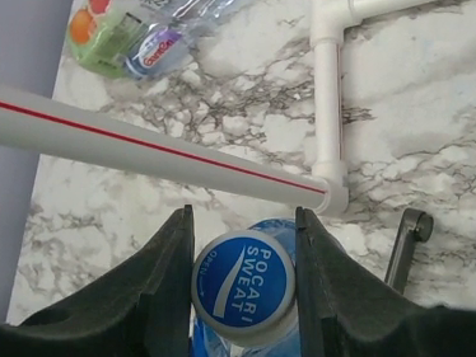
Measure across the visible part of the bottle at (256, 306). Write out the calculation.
Physical span ≈ 2.6 cm
Edges: (196, 310), (295, 305)
Span in pixels = √((295 − 196)² + (310 − 305)²) = 99 px
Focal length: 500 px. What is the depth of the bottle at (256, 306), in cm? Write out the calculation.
Depth = focal length × physical span / span in pixels = 500 × 2.6 / 99 = 13.1 cm
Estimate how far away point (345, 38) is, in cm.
50.6
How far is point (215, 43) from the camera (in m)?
0.61
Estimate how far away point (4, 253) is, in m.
0.78
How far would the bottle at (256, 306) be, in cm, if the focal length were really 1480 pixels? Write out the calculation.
Depth = focal length × physical span / span in pixels = 1480 × 2.6 / 99 = 38.9 cm
